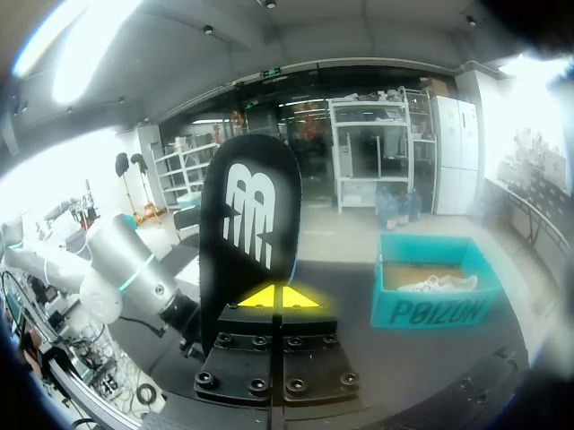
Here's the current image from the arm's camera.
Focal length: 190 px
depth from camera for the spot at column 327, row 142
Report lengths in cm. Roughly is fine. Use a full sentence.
From the viewpoint of this photo, the spot at column 327, row 142 is 305 cm away.
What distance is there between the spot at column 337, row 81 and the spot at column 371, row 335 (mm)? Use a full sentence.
The distance of the spot at column 337, row 81 from the spot at column 371, row 335 is about 3278 mm.
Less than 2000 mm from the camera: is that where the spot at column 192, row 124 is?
no
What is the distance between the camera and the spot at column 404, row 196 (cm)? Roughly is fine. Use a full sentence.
The spot at column 404, row 196 sits 212 cm from the camera.
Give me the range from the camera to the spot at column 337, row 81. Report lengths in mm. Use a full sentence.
The z-distance from the camera to the spot at column 337, row 81 is 2410 mm.
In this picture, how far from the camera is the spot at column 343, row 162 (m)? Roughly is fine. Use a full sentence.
From where the picture was taken, the spot at column 343, row 162 is about 2.73 m away.
